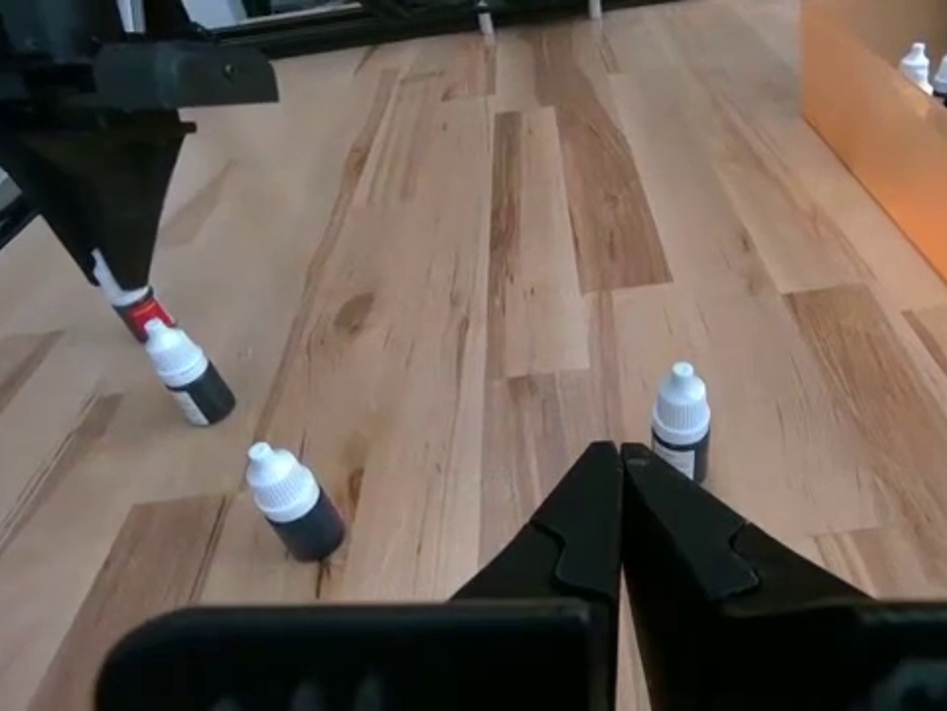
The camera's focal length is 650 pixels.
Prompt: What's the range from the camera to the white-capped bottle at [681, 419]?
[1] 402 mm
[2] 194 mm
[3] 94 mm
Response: 2

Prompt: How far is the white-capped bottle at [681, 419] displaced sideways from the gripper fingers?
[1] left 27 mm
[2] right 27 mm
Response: 2

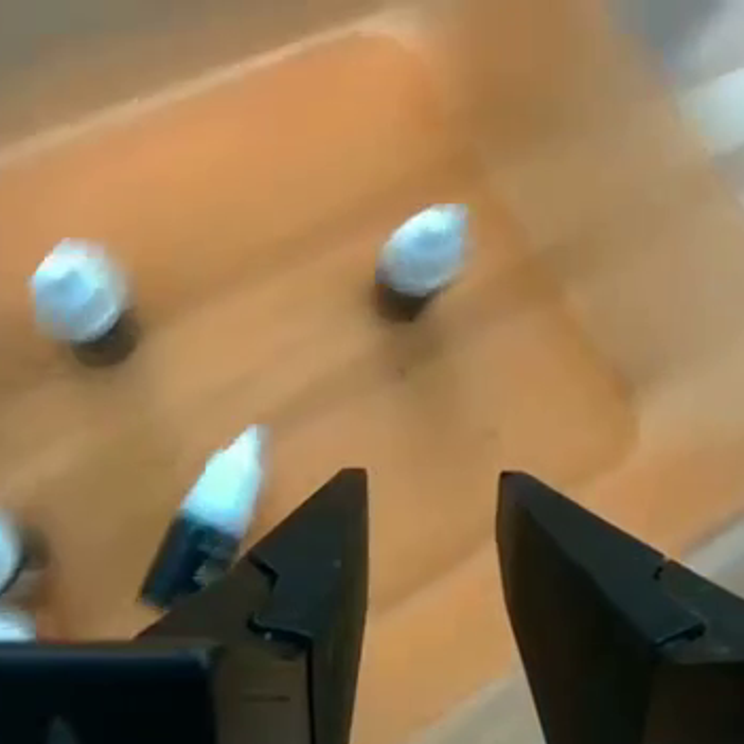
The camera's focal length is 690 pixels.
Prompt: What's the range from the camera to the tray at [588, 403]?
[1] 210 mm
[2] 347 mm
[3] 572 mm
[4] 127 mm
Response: 1

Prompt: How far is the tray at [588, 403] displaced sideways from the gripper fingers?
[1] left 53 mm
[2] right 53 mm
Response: 2

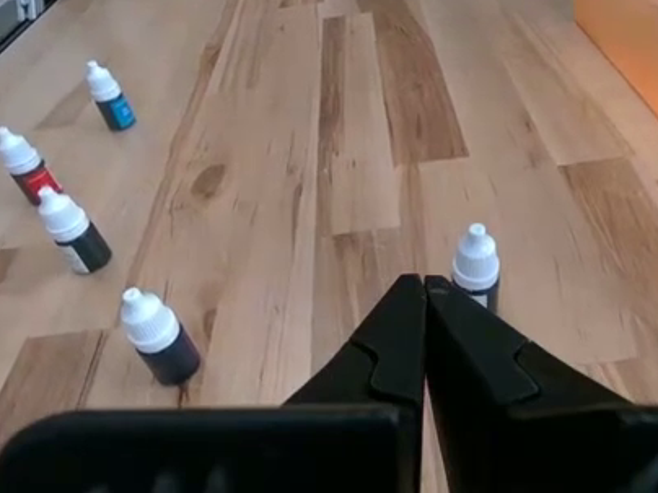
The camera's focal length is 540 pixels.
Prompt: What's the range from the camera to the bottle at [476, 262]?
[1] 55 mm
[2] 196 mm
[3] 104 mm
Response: 2

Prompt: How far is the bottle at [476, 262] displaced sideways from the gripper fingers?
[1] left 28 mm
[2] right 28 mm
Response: 2

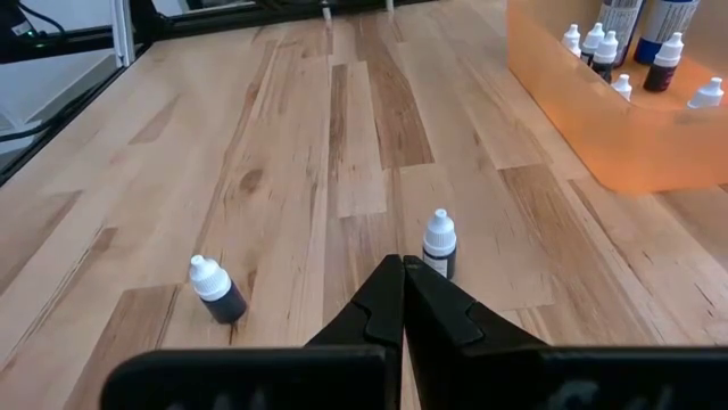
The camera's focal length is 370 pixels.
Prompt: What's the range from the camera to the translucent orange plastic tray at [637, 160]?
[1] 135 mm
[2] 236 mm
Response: 2

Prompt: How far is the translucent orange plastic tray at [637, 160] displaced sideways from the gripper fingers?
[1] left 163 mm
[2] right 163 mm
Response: 2

